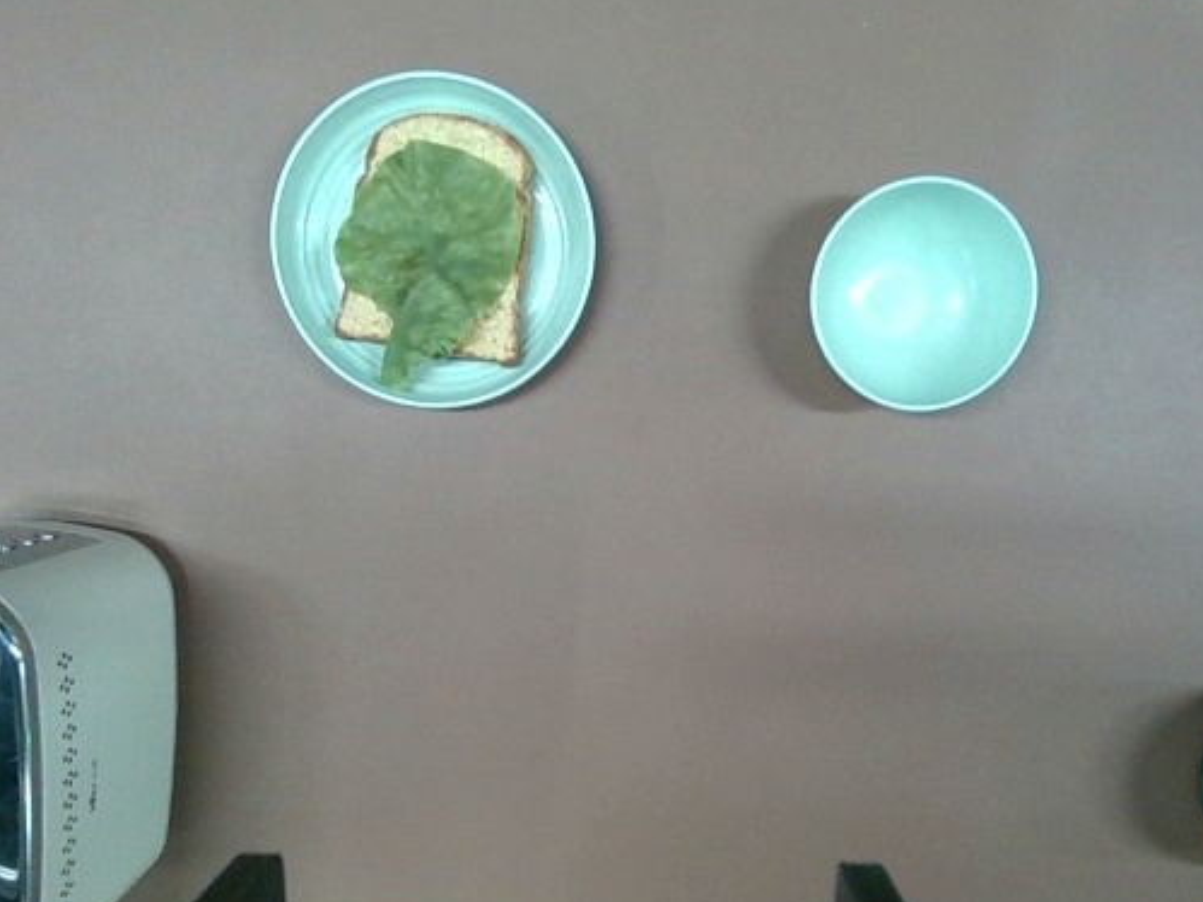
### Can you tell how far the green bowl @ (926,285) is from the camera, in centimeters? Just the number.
59.1

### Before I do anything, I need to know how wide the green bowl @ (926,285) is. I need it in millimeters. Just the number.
134

